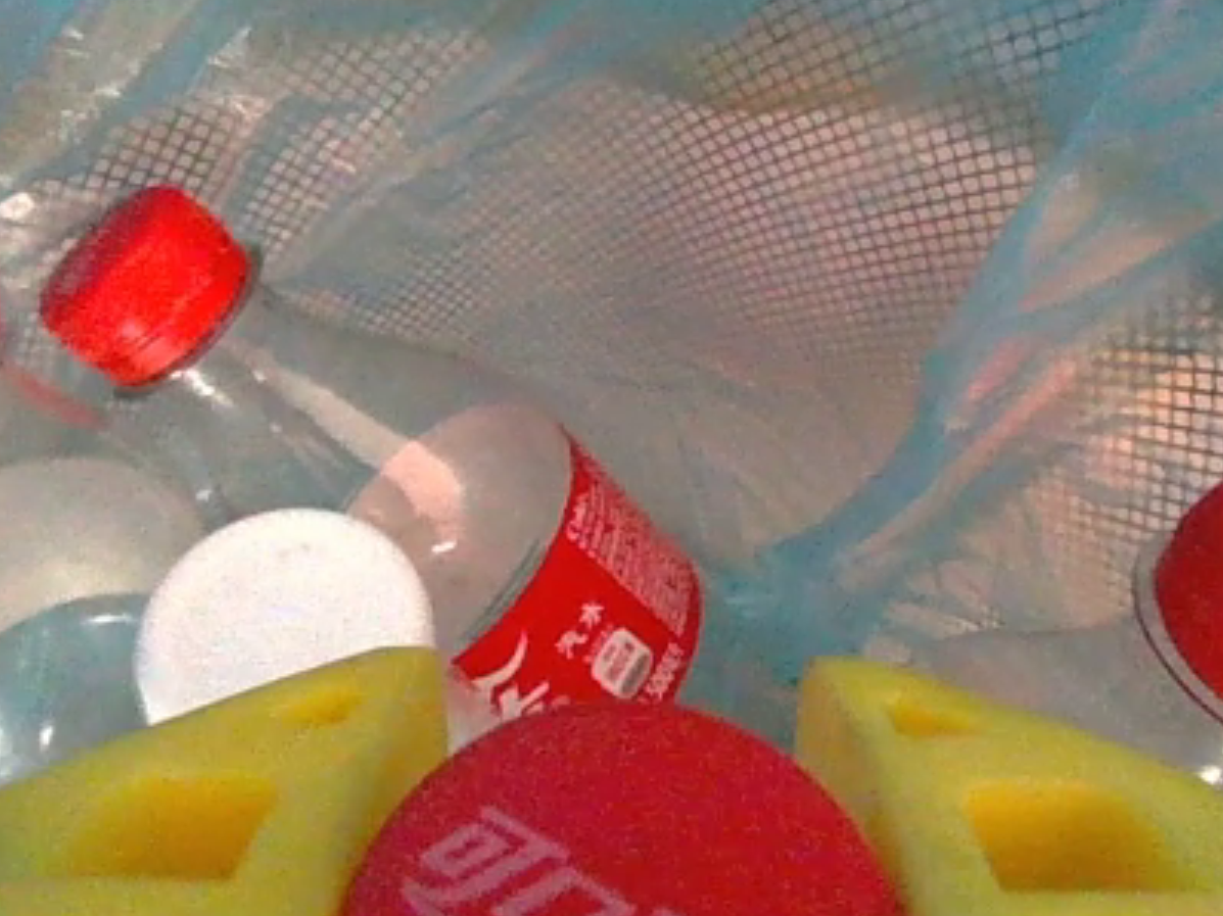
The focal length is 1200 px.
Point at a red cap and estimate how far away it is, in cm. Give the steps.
Location: (617, 902)
Endpoints: (366, 862), (875, 862)
Size in pixels = 875 - 366 = 509 px
Real size ≈ 2.7 cm
Depth = focal length · real size / size in pixels = 1200 · 2.7 / 509 = 6.4 cm
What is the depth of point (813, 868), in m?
0.063
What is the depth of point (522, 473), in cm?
20.8
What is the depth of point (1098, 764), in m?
0.071
